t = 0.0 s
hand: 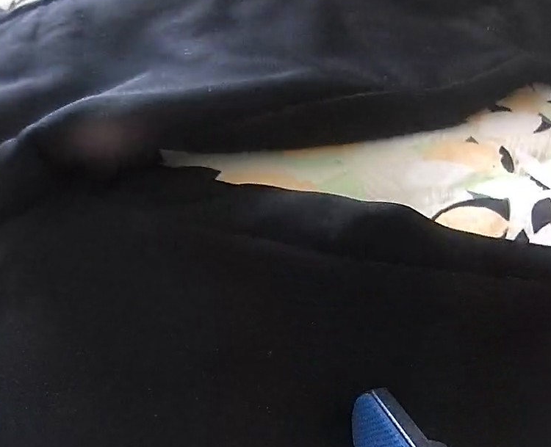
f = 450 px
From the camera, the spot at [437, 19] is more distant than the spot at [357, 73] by 4 centimetres.
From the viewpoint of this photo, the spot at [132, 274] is 12 centimetres away.
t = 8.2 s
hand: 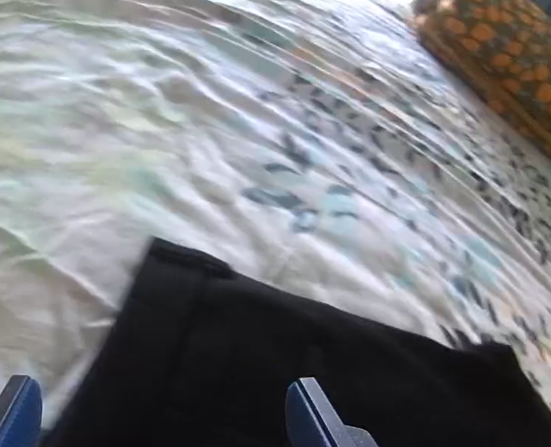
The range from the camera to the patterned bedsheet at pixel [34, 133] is 30 centimetres.
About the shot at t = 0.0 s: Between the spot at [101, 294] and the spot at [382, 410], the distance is 8 centimetres.
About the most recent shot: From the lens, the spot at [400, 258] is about 40 centimetres away.
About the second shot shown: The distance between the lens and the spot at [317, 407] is 10 centimetres.
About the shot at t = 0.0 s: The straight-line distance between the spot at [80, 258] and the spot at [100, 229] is 1 centimetre.
